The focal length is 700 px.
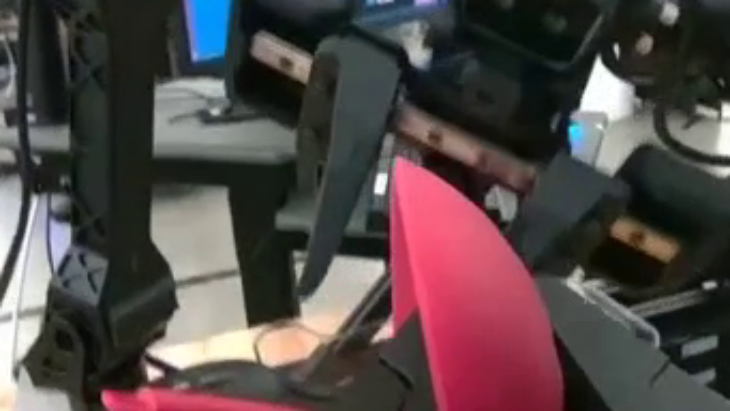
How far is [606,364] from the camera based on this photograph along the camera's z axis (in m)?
0.073

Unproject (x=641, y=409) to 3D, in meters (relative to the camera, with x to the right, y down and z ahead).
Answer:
(0.026, 0.019, 0.063)

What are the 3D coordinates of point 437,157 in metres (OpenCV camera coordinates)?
(0.028, -0.018, 0.260)

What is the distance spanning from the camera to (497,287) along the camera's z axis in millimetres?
76

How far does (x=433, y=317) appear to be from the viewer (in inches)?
2.81

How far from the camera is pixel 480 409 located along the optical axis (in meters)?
0.065

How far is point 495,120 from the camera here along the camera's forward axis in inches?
9.55

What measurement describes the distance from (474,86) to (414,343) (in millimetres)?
176

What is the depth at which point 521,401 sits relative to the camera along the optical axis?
68 millimetres

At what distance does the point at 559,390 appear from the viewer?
2.83 inches

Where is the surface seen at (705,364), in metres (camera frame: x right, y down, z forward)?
(0.365, 0.171, 0.713)

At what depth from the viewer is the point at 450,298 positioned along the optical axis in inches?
2.88

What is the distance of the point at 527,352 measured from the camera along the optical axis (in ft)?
0.233
